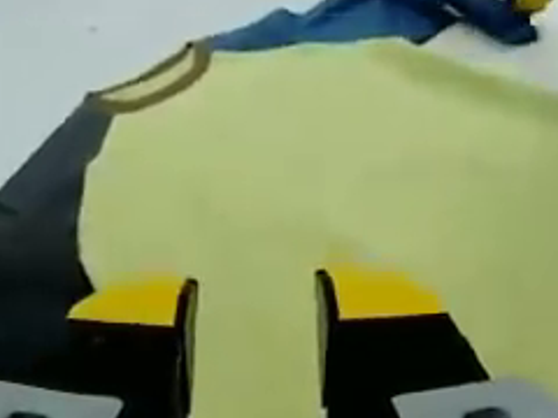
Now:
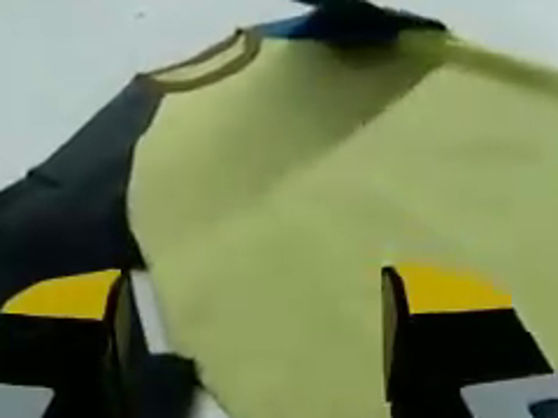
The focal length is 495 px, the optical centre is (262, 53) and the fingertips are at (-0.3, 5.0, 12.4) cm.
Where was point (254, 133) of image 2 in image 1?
[204, 153]
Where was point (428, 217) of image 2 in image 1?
[382, 235]
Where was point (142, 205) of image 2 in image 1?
[93, 234]
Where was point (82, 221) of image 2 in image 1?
[36, 251]
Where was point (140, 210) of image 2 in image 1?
[90, 239]
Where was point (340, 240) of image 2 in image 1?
[289, 262]
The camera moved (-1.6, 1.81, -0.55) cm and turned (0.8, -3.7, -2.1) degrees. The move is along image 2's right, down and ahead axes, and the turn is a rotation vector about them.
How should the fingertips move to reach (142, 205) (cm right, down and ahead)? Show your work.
In image 1: (93, 234)
Lens distortion: too large to triangulate
Depth ≈ 29.6 cm
Right of the camera ≈ -7.5 cm
Down from the camera ≈ 9.7 cm
Offset = (right, down, depth) − fingertips = (-7.5, 9.7, 29.6) − (-0.3, 5.0, 12.4) = (-7.2, 4.7, 17.2) cm
Between the fingers? no
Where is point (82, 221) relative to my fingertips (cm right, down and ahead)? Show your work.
In image 1: (36, 251)
Lens distortion: too large to triangulate
Depth ≈ 28.5 cm
Right of the camera ≈ -11.4 cm
Down from the camera ≈ 10.7 cm
Offset = (right, down, depth) − fingertips = (-11.4, 10.7, 28.5) − (-0.3, 5.0, 12.4) = (-11.1, 5.7, 16.1) cm
Between the fingers? no
